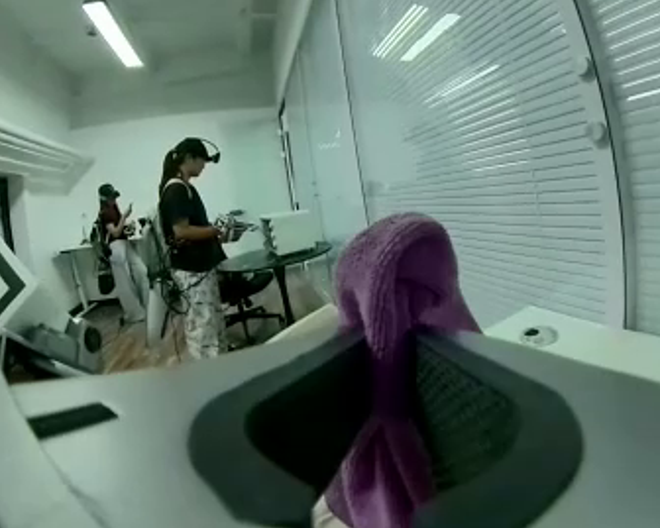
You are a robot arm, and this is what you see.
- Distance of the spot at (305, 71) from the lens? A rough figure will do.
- 7 feet.
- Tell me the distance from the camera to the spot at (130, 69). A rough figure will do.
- 11 feet.
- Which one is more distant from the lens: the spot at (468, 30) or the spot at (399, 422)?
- The spot at (468, 30).
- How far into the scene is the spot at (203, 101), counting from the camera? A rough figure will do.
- 13 feet.
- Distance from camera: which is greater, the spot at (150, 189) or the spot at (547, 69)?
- The spot at (150, 189).
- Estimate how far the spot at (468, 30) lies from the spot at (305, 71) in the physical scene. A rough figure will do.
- 6 feet.
